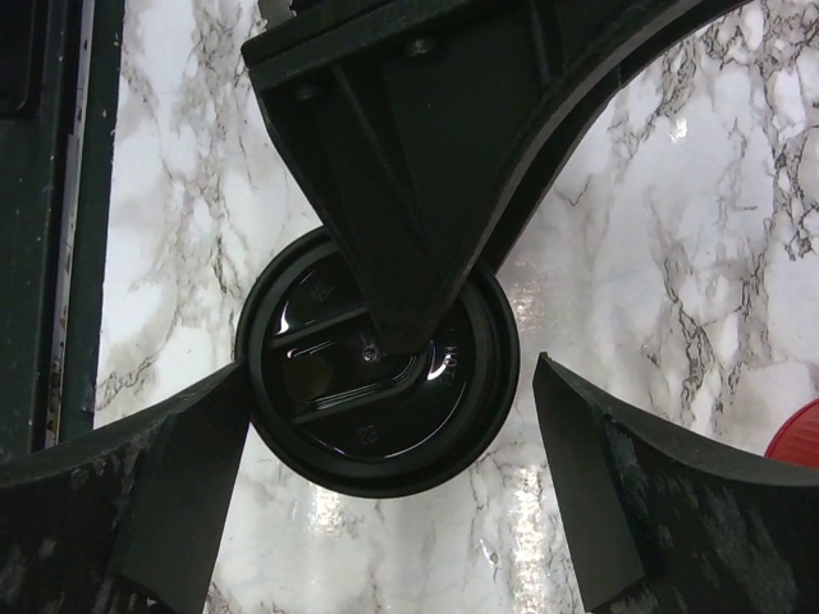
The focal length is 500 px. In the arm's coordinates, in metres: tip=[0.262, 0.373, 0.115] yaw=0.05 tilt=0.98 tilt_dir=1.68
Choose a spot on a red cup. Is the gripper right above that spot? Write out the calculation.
Red cup: pixel (795, 444)
Spot straight below the gripper: (392, 376)
Offset right in the picture ~ 0.165 m
Offset up in the picture ~ -0.033 m
Picture right, in the arm's axes = (cos(yaw), sin(yaw)) = (cos(0.05), sin(0.05)) = (0.999, 0.050)
Picture up, in the arm's axes = (-sin(yaw), cos(yaw)) = (-0.050, 0.999)
Move = offset right * picture right + offset up * picture up = 0.165 * (0.999, 0.050) + (-0.033) * (-0.050, 0.999) = (0.166, -0.025) m
New position = tip + move = (0.262, 0.373) + (0.166, -0.025) = (0.428, 0.348) m
Length of the move = sqrt(0.166**2 + (-0.025)**2) = 0.168 m
Lined up (within 0.02 m)? 0.168 >= 0.02, so no
